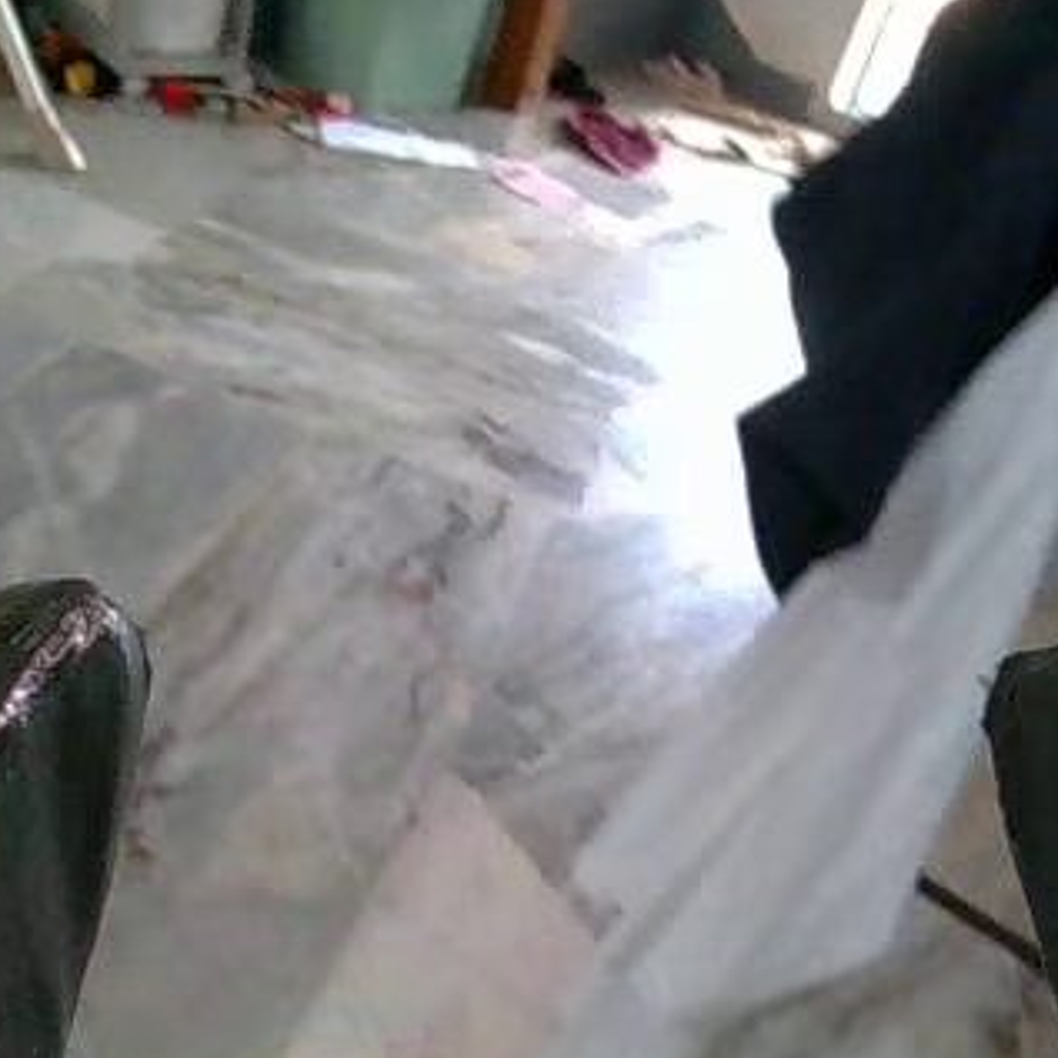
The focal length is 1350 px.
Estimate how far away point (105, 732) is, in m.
0.092
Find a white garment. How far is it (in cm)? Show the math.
Location: (759, 859)
Endpoints: (766, 624), (962, 780)
Size in pixels = sqrt((962 - 766)**2 + (780 - 624)**2) = 251 px
Physical size ~ 9.9 cm
Distance from the camera = focal length * physical size / size in pixels = 1350 * 9.9 / 251 = 53.2 cm
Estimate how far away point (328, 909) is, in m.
1.056
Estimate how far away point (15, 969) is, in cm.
7.6
